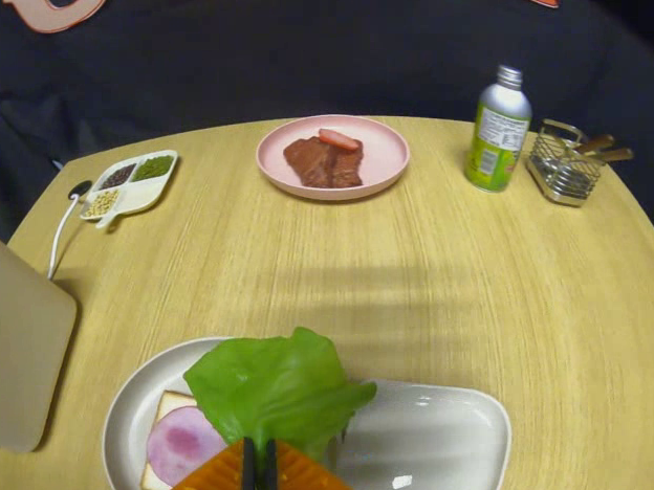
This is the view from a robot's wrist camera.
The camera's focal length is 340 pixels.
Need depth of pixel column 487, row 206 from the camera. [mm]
Roughly 386 mm.
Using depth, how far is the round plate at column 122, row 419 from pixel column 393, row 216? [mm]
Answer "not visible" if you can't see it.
Roughly 359 mm.
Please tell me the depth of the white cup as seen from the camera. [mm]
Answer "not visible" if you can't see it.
not visible
